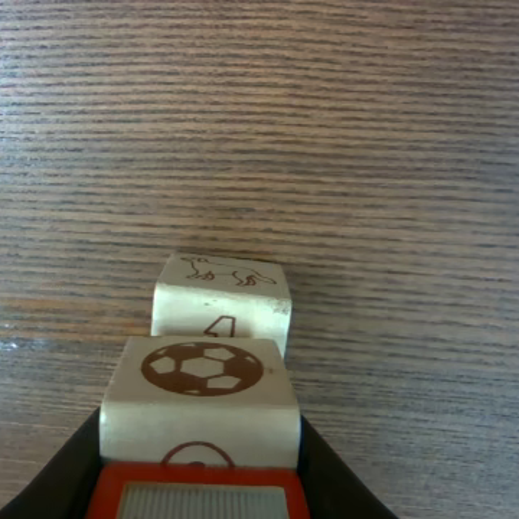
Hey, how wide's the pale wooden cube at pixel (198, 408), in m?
0.031 m
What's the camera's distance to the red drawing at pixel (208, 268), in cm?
11.5 cm
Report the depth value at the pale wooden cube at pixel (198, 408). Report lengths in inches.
2.9 in
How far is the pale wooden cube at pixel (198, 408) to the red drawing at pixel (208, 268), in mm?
48 mm
